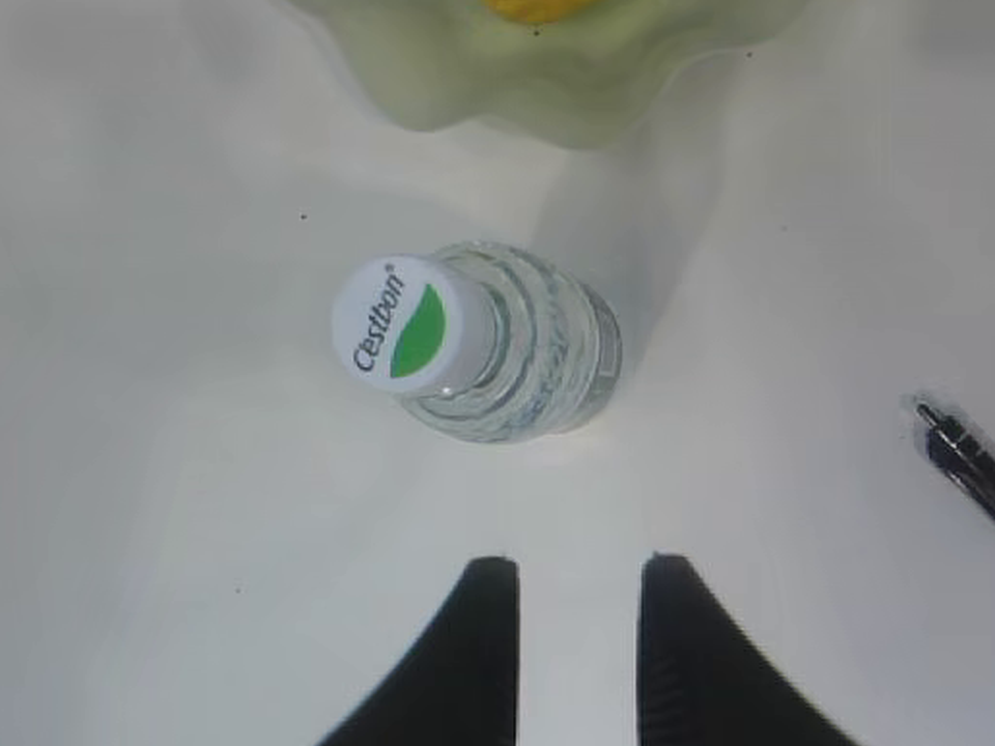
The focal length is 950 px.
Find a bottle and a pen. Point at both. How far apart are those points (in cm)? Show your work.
Bottle: pixel (491, 344), depth ≈ 22.1 cm
Pen: pixel (955, 451), depth ≈ 34.4 cm
Gap across the image ≈ 16.2 cm
Depth gap = 34.4 - 22.1 = 12.3 cm
Straight-line distance = √(gap across the image² + depth gap²) = √(16.2² + 12.3²) = 20.3 cm
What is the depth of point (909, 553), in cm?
35.3
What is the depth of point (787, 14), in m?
0.347
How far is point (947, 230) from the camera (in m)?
0.352
